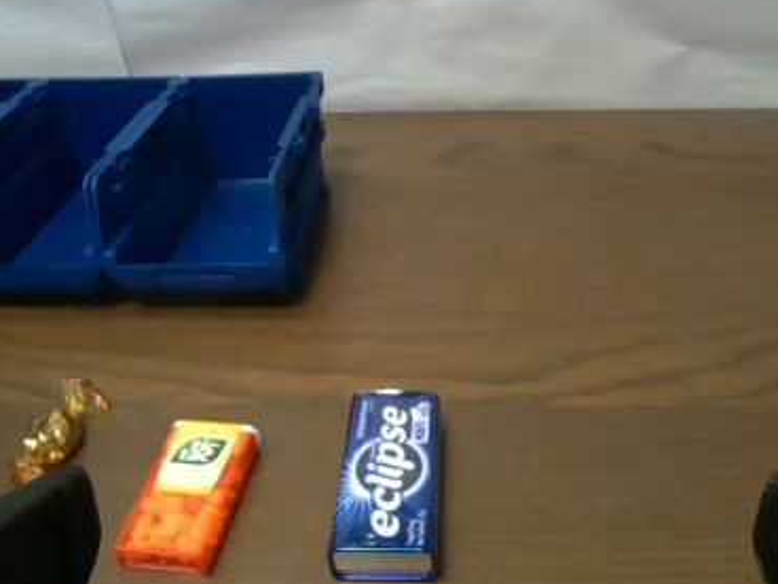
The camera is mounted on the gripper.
If the orange pack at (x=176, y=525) slid a bit leftward in the camera's view, would the room between it and the gripper become smaller or larger?
(A) larger
(B) smaller
Answer: A
If you ran np.flipud on the photo, which side would the orange pack appear on, left or right?
(A) left
(B) right
Answer: A
